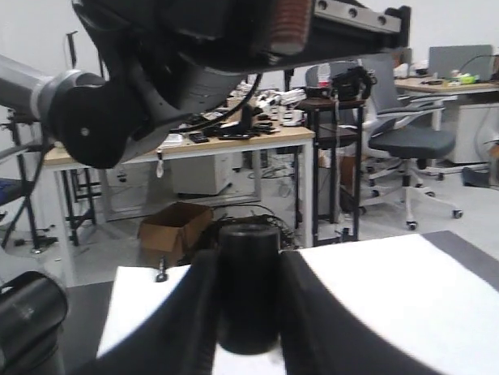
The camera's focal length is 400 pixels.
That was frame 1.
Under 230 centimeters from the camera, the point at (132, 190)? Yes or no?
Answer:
No
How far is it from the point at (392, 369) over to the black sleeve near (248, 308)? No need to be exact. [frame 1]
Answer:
5 centimeters
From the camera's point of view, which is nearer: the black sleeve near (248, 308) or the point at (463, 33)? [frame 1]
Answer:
The black sleeve near (248, 308)
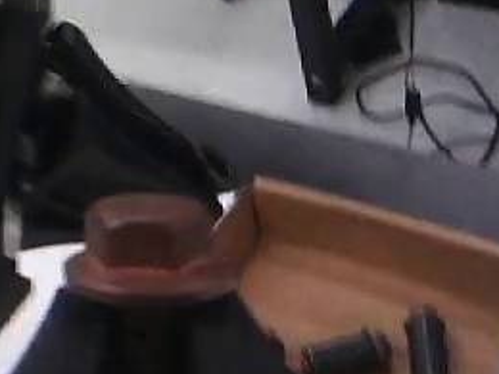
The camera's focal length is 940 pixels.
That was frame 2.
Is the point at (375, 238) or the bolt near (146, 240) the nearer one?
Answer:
The bolt near (146, 240)
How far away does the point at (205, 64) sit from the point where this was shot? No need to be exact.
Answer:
189 centimeters
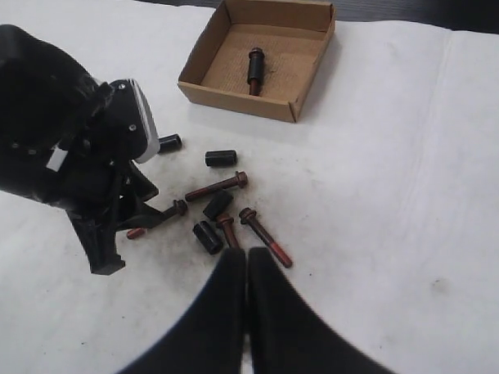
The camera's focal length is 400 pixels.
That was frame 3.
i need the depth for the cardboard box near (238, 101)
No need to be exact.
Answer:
47 centimeters
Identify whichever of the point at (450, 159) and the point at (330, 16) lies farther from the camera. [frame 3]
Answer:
The point at (330, 16)
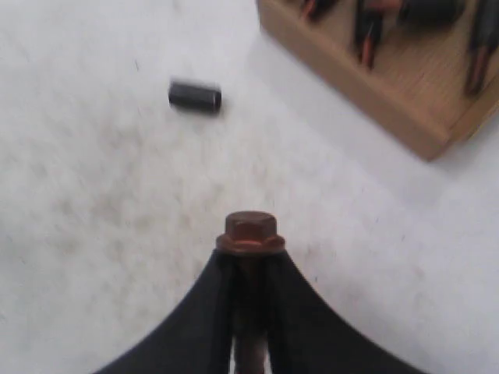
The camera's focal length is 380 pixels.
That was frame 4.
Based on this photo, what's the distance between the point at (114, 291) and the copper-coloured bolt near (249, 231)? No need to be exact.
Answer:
18 centimeters
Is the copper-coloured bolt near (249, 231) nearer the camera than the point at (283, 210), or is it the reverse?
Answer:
The copper-coloured bolt near (249, 231)
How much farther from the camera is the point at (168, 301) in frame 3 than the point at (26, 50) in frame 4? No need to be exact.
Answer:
10 centimeters
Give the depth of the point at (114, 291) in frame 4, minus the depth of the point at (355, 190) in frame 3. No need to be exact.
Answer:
-16 centimeters
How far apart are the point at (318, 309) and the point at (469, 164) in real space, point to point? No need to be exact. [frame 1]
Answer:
379 centimeters
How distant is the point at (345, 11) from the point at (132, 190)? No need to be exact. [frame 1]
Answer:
343 centimeters
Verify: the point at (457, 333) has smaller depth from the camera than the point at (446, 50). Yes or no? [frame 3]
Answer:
Yes
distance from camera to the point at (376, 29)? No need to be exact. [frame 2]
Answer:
181 centimeters
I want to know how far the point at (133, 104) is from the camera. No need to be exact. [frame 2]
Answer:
31 centimeters
